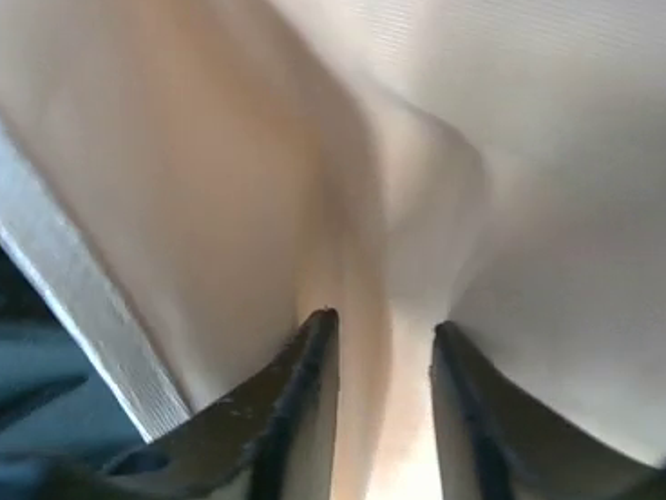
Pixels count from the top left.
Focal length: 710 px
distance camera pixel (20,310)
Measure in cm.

I'd say 12.2 cm.

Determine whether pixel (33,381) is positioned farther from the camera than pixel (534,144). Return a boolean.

True

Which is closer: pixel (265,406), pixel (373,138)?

It's pixel (265,406).

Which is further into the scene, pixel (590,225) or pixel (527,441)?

Pixel (590,225).

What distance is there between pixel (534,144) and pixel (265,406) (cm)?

Best guess: 5.3 cm.

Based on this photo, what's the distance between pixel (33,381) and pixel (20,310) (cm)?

About 1.3 cm, straight-line.

